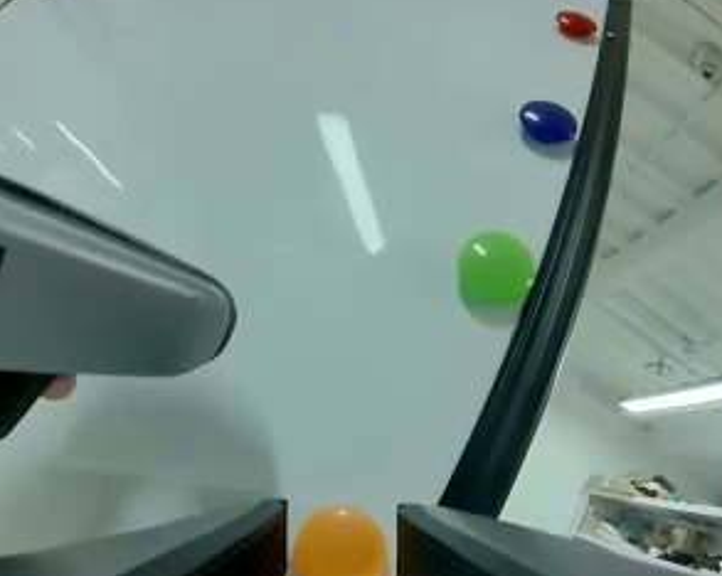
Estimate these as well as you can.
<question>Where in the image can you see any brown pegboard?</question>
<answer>The camera can't see the brown pegboard from here.</answer>
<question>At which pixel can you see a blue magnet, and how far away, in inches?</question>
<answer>550,126, 6.7 in</answer>
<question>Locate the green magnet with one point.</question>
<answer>494,267</answer>
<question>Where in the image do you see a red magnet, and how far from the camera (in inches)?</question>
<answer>575,28, 8.7 in</answer>
